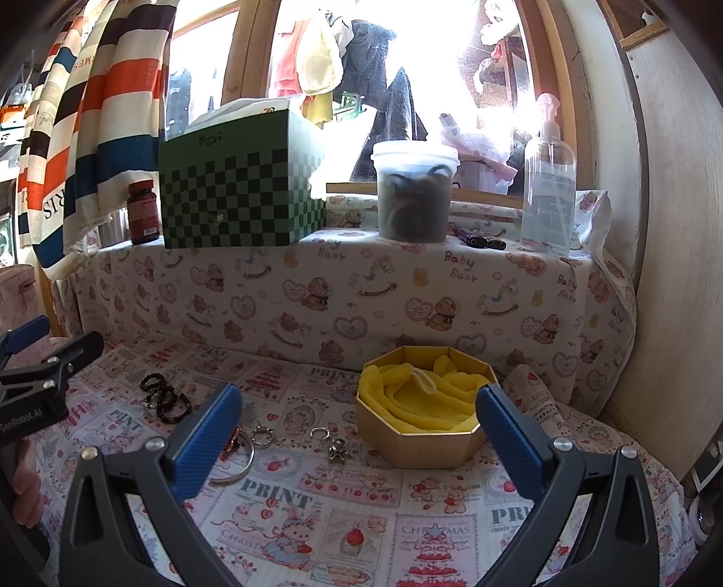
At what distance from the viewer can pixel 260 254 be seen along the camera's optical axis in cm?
28.2

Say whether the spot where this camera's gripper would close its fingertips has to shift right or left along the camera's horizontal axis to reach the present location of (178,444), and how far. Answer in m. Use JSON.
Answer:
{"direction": "left", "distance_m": 0.055}

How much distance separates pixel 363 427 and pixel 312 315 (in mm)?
139

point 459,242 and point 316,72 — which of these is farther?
point 316,72

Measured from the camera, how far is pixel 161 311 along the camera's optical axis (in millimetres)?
340

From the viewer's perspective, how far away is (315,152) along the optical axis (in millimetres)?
284

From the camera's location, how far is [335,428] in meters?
0.22

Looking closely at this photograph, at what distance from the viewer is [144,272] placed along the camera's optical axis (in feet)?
1.06

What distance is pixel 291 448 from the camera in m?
0.20

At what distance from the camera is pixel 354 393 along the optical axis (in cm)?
26.9

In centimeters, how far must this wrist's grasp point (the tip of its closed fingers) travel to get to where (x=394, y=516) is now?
10.5

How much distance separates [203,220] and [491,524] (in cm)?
36.7

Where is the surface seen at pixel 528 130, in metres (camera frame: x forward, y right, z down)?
(0.689, 0.595, -0.613)

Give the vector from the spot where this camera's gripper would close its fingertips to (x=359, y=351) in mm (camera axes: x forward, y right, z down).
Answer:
(181, 0, 16)

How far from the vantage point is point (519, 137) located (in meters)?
0.71

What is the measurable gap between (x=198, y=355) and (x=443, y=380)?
0.980 feet

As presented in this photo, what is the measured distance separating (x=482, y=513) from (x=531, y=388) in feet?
0.48

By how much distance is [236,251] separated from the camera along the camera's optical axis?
0.28m

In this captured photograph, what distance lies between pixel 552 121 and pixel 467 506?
0.40 meters

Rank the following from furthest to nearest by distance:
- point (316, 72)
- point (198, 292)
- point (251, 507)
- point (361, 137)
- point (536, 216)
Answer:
1. point (361, 137)
2. point (316, 72)
3. point (198, 292)
4. point (536, 216)
5. point (251, 507)

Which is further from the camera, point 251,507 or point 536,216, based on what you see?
point 536,216

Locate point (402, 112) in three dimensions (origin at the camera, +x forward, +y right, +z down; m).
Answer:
(0.552, 0.105, -0.473)

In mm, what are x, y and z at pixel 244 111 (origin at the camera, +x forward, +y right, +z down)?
(230, -126, -214)

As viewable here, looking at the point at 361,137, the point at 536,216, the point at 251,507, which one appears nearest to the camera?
the point at 251,507

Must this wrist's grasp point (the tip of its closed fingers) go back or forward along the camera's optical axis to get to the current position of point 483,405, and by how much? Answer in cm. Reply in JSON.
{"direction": "back", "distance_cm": 3.3}

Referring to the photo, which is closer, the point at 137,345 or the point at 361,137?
the point at 137,345

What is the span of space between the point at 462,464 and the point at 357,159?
785mm
